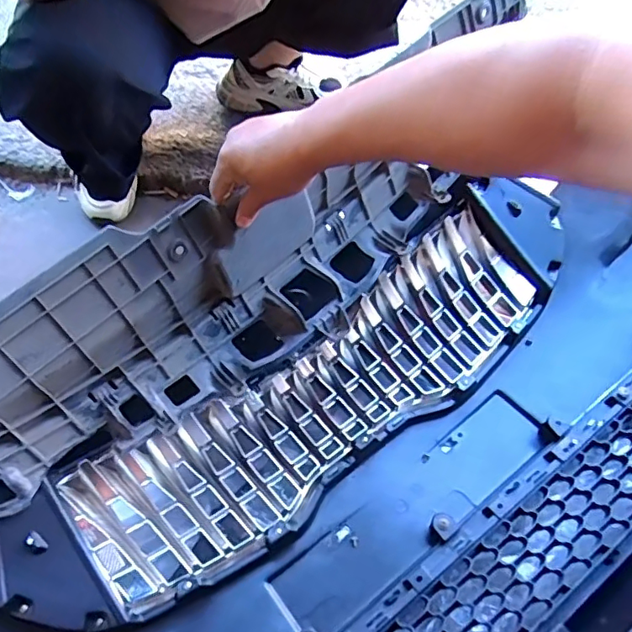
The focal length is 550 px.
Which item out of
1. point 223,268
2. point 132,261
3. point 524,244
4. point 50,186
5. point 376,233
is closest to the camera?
point 132,261

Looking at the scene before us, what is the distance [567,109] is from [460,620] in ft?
1.653

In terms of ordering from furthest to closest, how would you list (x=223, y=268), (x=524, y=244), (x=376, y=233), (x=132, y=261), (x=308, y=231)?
(x=524, y=244) → (x=376, y=233) → (x=308, y=231) → (x=223, y=268) → (x=132, y=261)

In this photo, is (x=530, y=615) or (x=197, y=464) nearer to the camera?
(x=530, y=615)

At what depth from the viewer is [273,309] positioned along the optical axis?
2.208 feet

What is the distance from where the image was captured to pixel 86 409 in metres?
0.576

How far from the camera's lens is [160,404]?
0.608 meters

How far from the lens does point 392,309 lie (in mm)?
779

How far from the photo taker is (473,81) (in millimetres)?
359

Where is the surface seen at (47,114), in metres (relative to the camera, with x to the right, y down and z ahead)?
(-0.297, -0.222, 0.588)

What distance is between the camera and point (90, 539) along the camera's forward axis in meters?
0.569

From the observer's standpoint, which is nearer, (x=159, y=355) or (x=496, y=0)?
(x=159, y=355)

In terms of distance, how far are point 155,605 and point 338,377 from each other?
351mm

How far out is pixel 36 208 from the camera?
946 millimetres

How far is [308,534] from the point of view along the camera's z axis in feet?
2.136

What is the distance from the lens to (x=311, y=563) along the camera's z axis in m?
0.634

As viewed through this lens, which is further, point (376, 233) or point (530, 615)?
point (376, 233)

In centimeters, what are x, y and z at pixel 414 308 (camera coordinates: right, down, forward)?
(13.5, -1.0, 78.5)

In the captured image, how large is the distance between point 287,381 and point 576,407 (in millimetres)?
383

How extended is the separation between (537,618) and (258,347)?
431 millimetres

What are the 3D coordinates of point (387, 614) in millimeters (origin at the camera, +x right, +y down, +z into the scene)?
(74, 319, 581)

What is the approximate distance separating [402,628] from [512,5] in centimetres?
76.1

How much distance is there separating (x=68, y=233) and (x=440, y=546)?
0.749m
